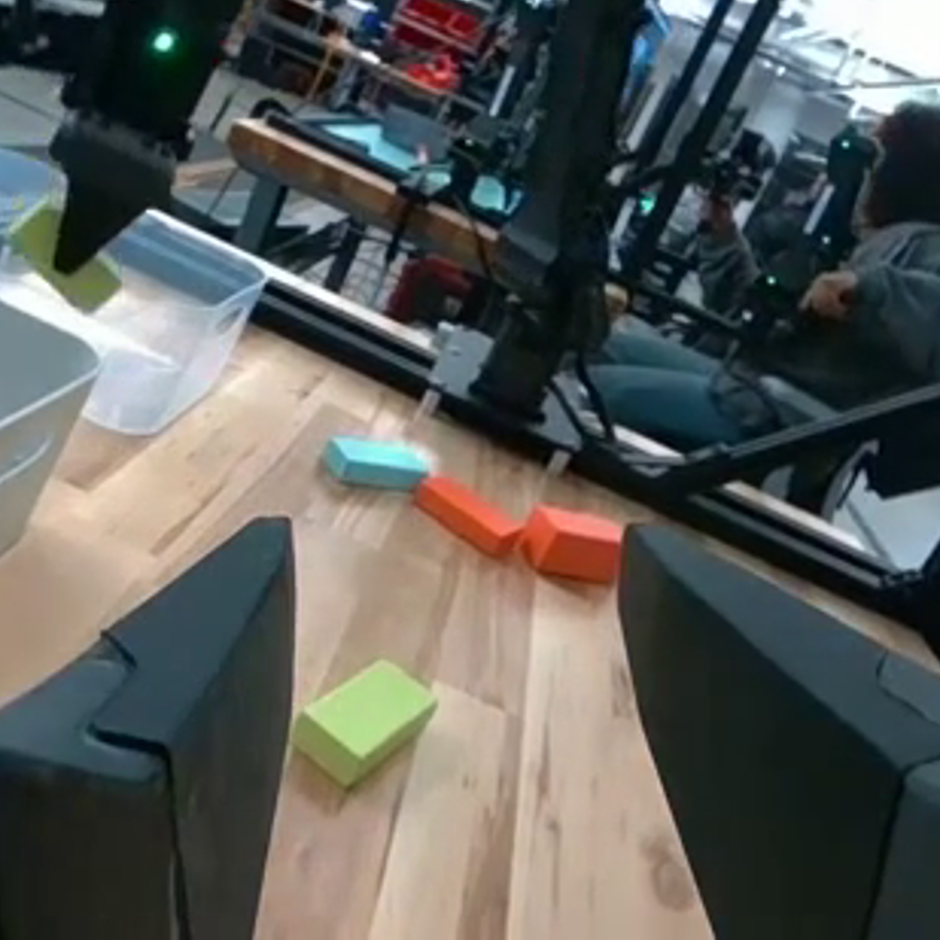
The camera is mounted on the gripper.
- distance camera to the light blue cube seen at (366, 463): 57.2 centimetres
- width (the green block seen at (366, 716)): 2.9 centimetres
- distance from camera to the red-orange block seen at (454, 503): 57.6 centimetres
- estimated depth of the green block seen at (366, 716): 35.9 centimetres
